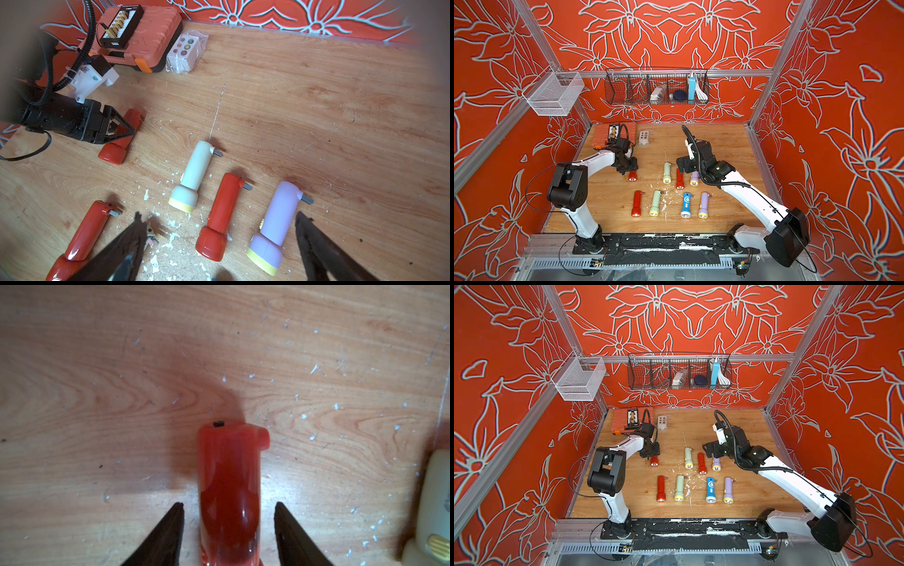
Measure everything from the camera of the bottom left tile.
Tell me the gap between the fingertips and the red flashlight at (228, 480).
About 3.1 centimetres from the red flashlight at (228, 480).

